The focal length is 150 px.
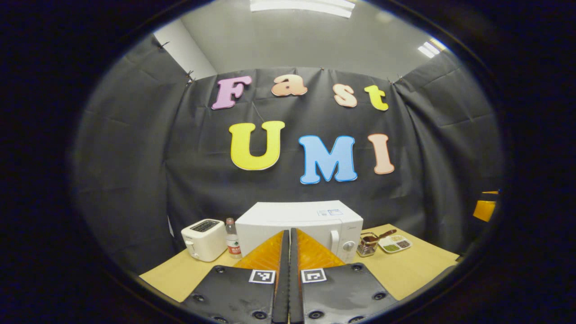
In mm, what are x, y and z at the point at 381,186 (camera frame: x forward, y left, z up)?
(810, -617, -165)

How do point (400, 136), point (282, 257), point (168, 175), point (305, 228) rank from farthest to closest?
point (400, 136)
point (168, 175)
point (305, 228)
point (282, 257)

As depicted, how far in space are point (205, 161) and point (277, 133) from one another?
49.5 centimetres

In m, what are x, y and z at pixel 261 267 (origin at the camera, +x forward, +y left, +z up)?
(0.075, 0.019, -0.081)

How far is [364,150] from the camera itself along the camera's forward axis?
0.858 m

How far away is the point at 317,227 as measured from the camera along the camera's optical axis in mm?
407

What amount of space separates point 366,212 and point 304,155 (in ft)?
1.887

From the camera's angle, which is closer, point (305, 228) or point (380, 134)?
point (305, 228)

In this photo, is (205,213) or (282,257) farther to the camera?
(205,213)

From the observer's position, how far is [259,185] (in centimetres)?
80.7

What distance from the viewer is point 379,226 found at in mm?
757

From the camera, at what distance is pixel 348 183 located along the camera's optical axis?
827mm

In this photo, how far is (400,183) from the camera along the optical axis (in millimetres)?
803

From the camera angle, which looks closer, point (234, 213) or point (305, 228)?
point (305, 228)

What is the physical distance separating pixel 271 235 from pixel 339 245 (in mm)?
235

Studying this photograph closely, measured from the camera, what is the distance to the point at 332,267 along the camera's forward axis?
2.63 inches

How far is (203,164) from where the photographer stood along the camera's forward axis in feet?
2.593

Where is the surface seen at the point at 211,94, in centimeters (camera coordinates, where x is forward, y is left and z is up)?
(89.2, 61.6, 63.9)

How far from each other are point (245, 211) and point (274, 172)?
31.9 cm

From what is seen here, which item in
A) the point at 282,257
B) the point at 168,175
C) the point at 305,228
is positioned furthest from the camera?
the point at 168,175

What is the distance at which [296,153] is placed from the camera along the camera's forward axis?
0.837 meters

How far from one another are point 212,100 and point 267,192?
886 millimetres

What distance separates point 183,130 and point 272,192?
2.677ft
